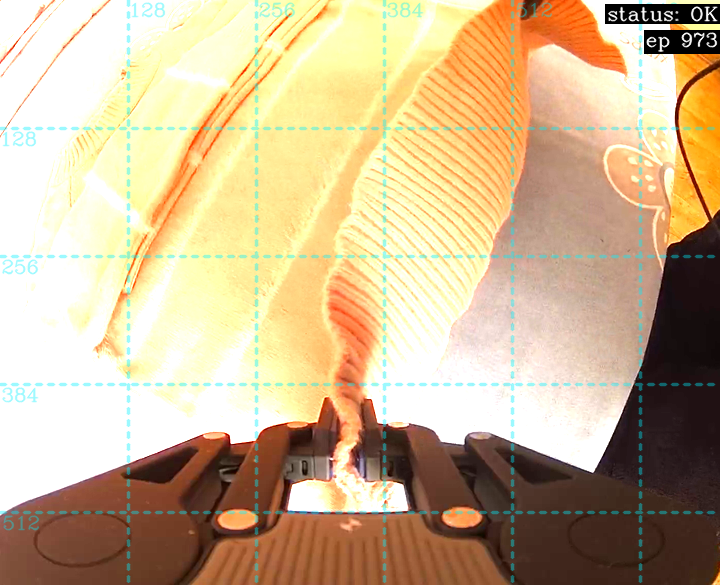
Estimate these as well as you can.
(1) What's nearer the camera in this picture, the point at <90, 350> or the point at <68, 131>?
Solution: The point at <90, 350>, it seems.
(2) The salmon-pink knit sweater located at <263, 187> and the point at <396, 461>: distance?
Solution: I'd say 23.2 cm.
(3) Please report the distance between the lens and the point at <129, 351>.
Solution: It's about 25.8 cm away.
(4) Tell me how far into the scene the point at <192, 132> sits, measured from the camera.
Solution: It's 27.7 cm away.
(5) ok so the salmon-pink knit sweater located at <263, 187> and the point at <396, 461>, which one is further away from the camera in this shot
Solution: The salmon-pink knit sweater located at <263, 187> is the farther one.
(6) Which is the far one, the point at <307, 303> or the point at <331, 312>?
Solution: The point at <307, 303>, I'd say.
